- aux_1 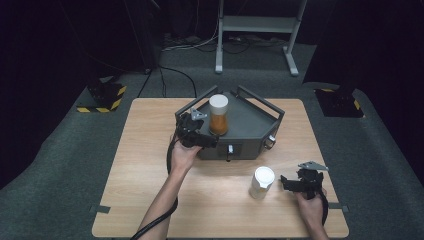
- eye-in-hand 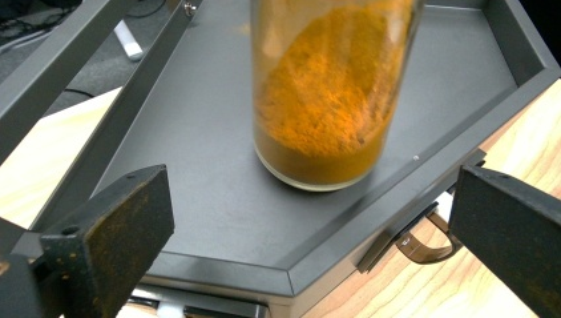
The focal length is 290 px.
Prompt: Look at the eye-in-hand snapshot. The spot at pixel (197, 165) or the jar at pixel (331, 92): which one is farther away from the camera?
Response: the spot at pixel (197, 165)

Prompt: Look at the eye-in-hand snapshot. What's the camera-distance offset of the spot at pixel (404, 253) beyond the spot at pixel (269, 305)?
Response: 4 in

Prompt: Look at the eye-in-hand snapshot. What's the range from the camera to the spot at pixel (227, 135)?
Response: 7 in

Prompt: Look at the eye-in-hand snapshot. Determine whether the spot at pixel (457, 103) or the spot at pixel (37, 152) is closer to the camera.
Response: the spot at pixel (457, 103)

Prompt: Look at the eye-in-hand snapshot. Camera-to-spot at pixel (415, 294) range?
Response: 8 in

